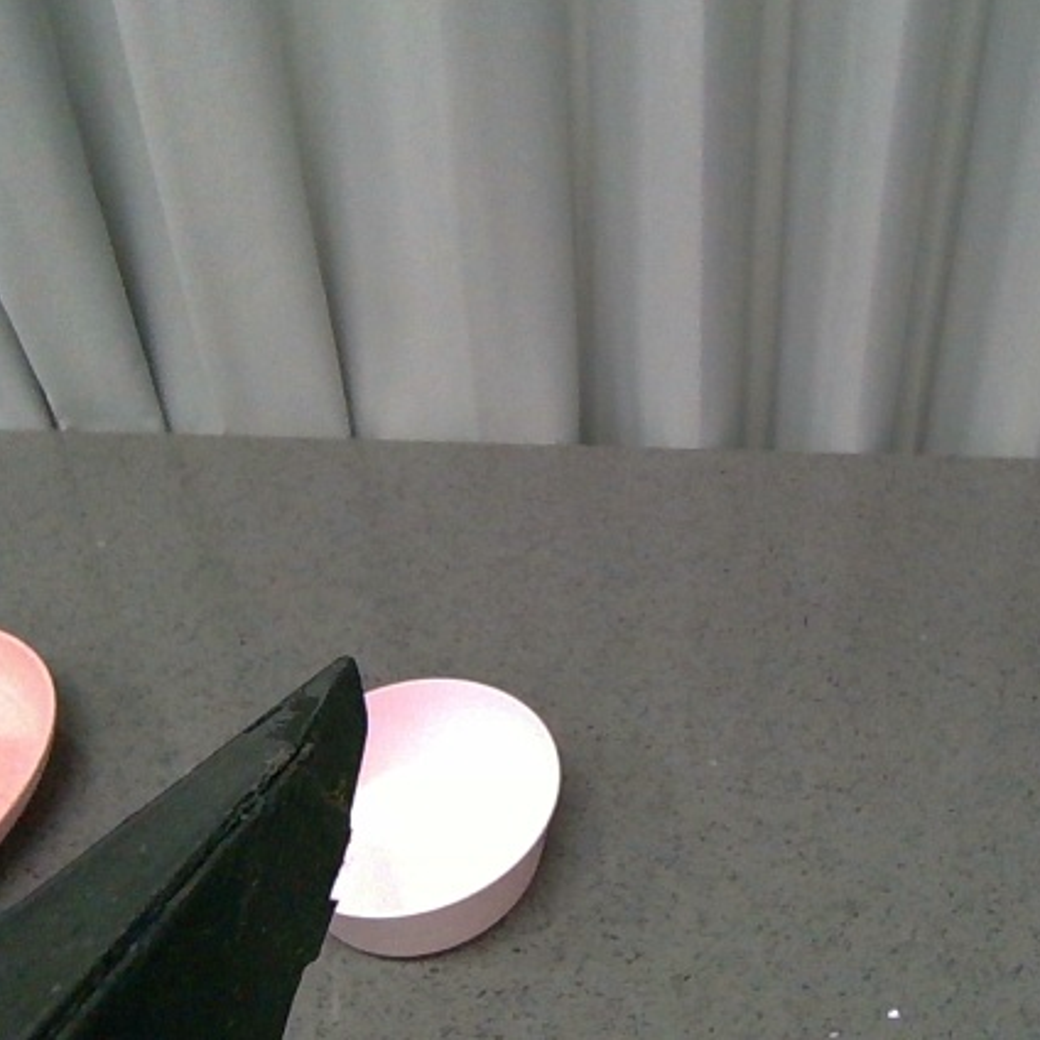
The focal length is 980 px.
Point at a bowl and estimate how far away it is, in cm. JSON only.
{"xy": [459, 768], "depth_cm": 45.9}
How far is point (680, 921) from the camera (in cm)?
40.0
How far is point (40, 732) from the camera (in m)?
0.47
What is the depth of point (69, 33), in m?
0.62
